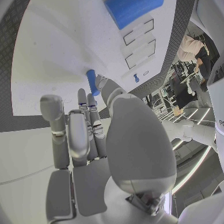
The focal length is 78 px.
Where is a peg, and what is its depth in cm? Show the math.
Position in the image: (92, 82)
Edge pixels: (89, 70), (96, 95)
Size in pixels = √((96 − 89)² + (95 − 70)²) = 26 px
Physical size ≈ 4.6 cm
Depth = focal length × physical size / size in pixels = 78 × 4.6 / 26 = 13.8 cm
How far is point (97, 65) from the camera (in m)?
0.15
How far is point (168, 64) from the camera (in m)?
0.27
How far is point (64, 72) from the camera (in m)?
0.12
